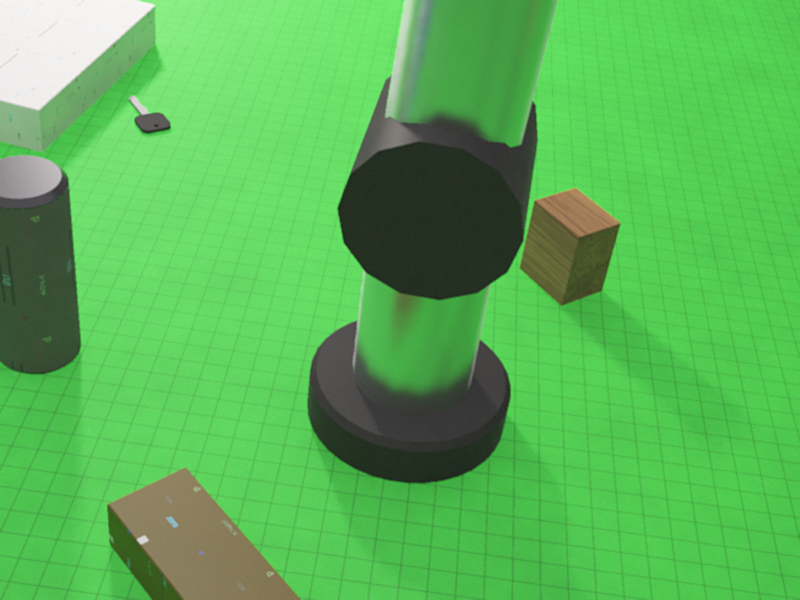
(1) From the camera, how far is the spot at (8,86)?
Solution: About 0.938 meters
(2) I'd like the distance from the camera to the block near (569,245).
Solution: About 0.833 meters
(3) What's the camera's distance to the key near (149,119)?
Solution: About 0.992 meters
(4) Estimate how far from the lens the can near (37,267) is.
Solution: About 0.690 meters
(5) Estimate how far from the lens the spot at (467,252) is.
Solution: About 0.606 meters
